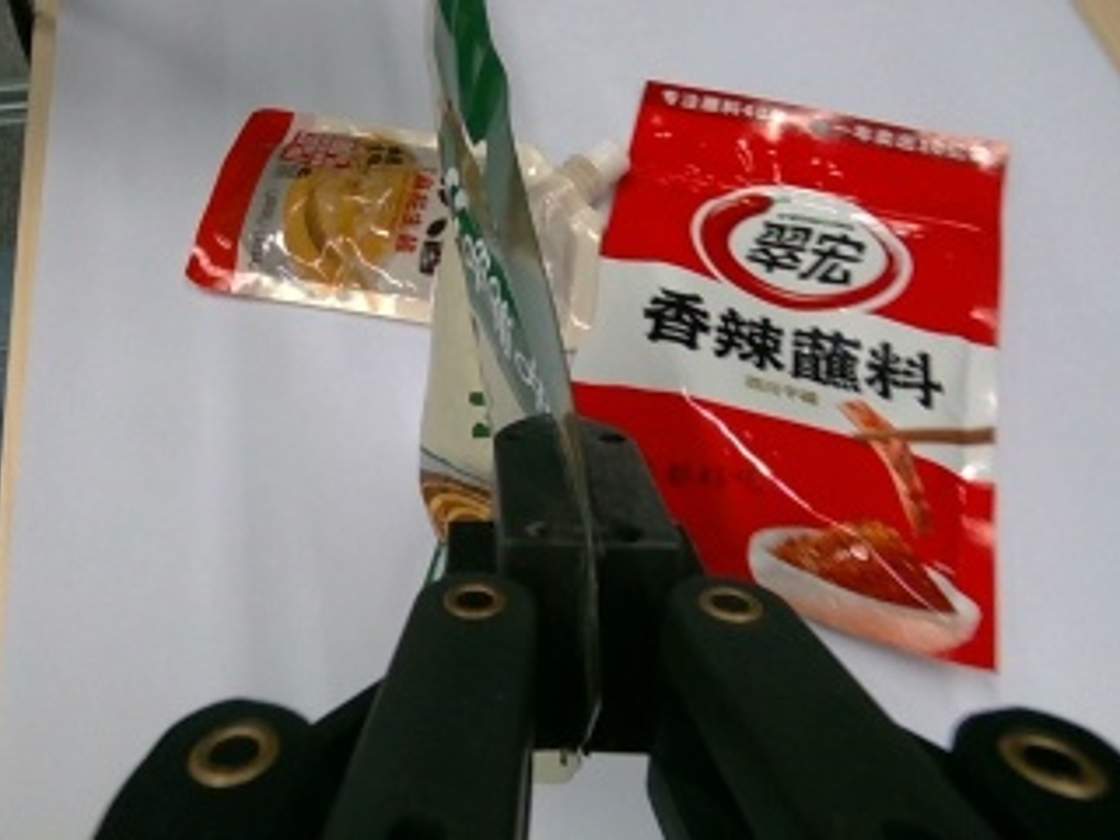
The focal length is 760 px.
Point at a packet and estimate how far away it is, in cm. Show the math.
Location: (789, 355)
Endpoints: (591, 330), (994, 406)
Size in the image = √((994 - 591)² + (406 - 330)²) = 410 px
Actual size ≈ 15.2 cm
Distance from the camera = focal length · actual size / size in the image = 760 · 15.2 / 410 = 28.2 cm
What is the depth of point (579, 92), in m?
0.353
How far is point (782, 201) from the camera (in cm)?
32.4
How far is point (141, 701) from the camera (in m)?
0.246
